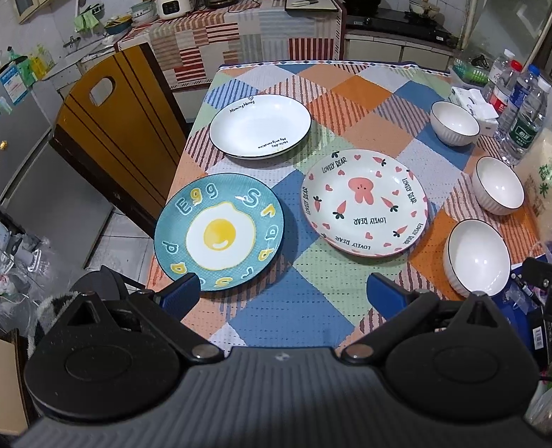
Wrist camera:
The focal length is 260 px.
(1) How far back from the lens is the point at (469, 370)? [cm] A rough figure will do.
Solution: About 4 cm
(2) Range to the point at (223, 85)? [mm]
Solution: About 637 mm
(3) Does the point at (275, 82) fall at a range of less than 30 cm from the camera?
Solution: No
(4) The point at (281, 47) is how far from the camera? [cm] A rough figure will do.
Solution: About 122 cm
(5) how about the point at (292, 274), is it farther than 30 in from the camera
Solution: No
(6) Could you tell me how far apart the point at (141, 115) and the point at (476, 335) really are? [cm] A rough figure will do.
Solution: About 77 cm
